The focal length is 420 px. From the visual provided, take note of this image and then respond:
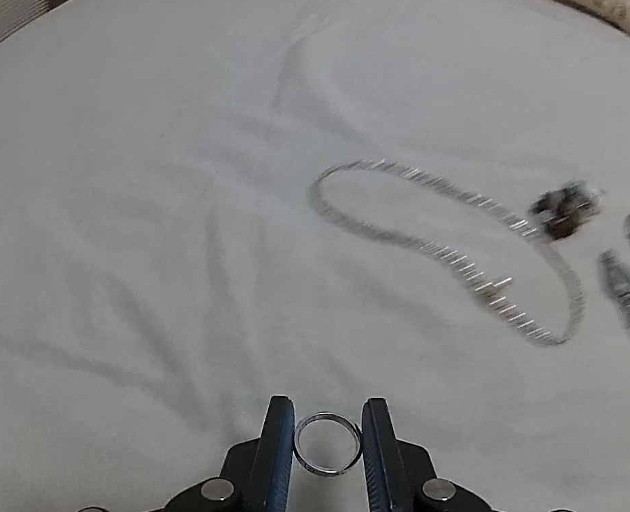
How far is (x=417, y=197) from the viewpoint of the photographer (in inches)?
9.37

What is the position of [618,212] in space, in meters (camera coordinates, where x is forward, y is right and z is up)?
(0.255, 0.227, 0.040)

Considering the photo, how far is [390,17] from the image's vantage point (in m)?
0.495

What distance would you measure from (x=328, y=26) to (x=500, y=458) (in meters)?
0.467

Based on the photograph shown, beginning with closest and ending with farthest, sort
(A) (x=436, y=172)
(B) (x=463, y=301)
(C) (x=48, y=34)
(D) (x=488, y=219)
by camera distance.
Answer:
1. (B) (x=463, y=301)
2. (D) (x=488, y=219)
3. (A) (x=436, y=172)
4. (C) (x=48, y=34)

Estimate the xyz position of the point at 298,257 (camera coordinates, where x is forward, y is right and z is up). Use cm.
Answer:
(20.2, -0.8, -0.1)

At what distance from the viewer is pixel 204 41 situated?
1.319 feet

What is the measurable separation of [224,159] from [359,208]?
0.298 ft

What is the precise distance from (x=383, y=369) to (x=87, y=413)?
12.5cm

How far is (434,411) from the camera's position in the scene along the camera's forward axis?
15.4 cm

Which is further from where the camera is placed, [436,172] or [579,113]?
[579,113]

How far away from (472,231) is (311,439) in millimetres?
145

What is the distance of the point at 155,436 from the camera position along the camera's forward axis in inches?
5.55

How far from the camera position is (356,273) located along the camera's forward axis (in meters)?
0.198

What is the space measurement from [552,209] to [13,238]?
334 mm

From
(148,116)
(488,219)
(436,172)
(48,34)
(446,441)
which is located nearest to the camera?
(446,441)

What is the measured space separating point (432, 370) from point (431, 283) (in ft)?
0.153

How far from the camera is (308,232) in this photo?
0.214 metres

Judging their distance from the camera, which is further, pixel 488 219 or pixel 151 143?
pixel 151 143

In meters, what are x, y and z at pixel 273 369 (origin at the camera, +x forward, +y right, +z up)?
(0.163, -0.017, -0.045)

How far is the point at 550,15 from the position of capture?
74.9 centimetres

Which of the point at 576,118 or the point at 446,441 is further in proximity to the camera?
the point at 576,118

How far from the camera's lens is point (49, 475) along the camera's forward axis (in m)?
0.124
